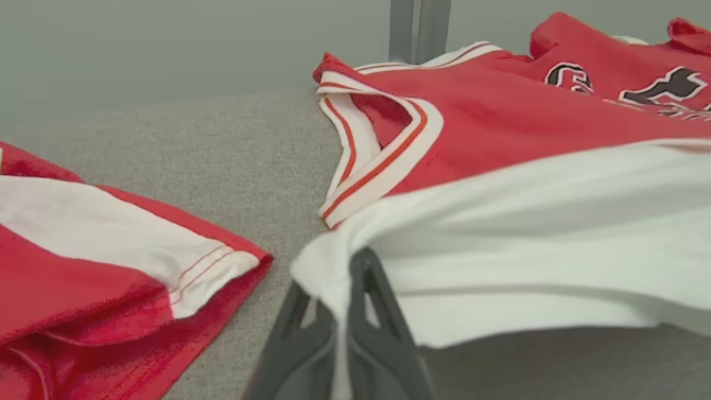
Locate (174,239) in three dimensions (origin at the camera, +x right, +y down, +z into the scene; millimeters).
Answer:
(-79, 17, 222)

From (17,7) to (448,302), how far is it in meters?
0.668

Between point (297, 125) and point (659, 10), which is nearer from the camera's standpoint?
point (297, 125)

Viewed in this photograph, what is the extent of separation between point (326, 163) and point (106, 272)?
0.143m

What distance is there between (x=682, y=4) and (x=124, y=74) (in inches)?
30.33

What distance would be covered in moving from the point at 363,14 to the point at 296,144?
16.60 inches

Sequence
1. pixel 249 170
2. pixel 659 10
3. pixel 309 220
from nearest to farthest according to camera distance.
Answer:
pixel 309 220
pixel 249 170
pixel 659 10

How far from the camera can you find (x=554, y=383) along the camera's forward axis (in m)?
0.193

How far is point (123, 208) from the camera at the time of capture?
231 millimetres

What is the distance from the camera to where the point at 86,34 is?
623 mm

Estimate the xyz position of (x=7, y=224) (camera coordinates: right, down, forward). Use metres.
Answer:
(-0.153, 0.010, 0.217)

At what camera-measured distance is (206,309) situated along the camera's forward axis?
20.9 centimetres

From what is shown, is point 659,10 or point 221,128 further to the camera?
point 659,10

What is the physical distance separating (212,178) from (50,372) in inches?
5.64

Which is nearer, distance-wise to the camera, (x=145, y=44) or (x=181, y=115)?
(x=181, y=115)

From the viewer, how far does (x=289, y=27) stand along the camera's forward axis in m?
0.675

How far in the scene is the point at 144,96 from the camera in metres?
0.683

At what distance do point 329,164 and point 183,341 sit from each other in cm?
13.8

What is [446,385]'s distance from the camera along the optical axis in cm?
19.2

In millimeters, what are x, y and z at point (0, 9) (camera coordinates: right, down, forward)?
(-410, -222, 582)

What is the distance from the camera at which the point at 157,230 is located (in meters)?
0.224

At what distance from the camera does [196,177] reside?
0.295 metres

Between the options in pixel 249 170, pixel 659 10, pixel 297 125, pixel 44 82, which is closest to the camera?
pixel 249 170
